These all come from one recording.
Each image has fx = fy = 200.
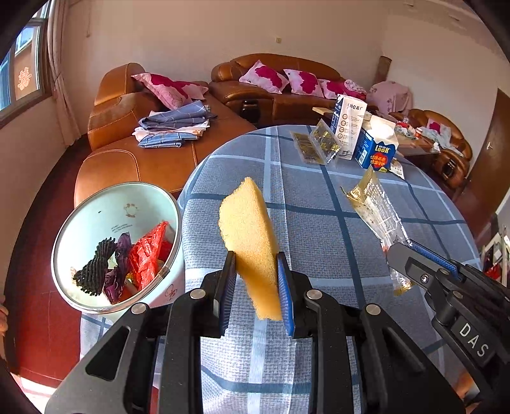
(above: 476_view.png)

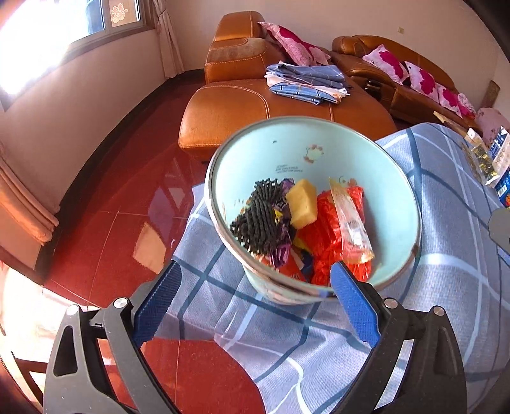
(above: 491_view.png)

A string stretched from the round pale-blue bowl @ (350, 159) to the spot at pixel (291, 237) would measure 136 mm.
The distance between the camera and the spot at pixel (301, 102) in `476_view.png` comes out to 1796 mm.
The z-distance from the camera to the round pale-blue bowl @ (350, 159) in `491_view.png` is 245 mm.
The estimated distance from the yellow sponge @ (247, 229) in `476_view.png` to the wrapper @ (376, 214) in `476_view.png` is 101 mm.
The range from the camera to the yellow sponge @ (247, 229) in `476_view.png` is 119 mm.
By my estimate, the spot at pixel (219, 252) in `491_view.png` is 362 mm from the camera.
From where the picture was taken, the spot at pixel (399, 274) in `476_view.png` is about 114 mm away.
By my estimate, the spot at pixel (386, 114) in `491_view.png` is 710 mm from the camera.
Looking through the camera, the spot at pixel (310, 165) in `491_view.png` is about 284 mm away.
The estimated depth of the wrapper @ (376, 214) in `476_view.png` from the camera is 134 mm.
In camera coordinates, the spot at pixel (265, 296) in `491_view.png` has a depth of 273 mm.
